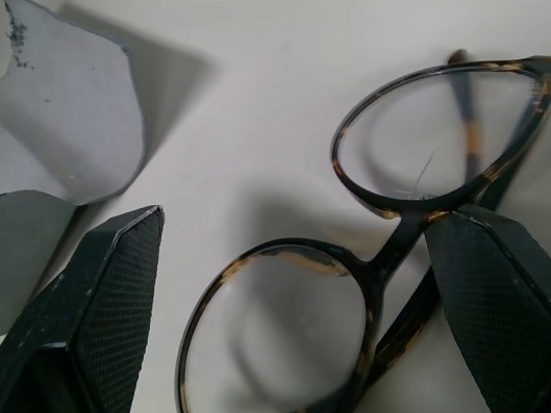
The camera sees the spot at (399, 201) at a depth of 4 in.
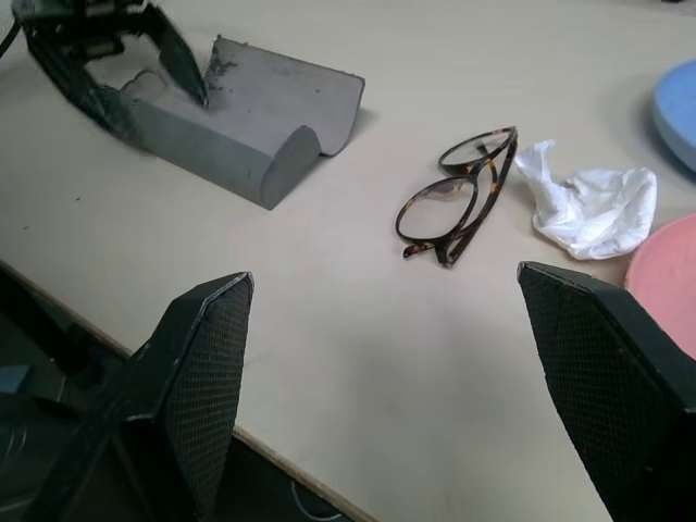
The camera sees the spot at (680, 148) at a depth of 11 in.
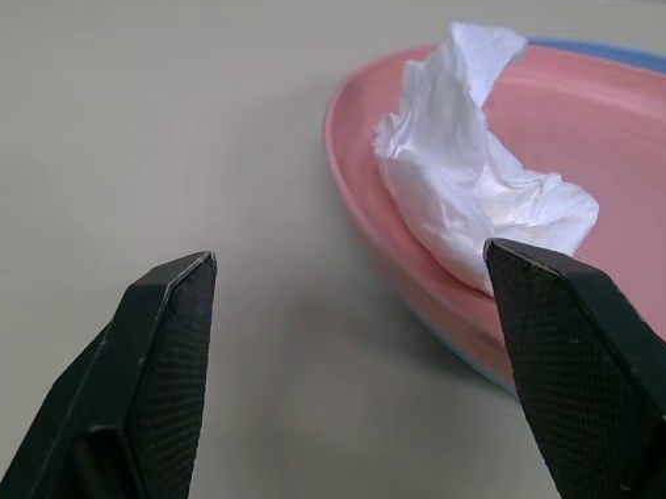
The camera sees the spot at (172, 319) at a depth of 3 in.
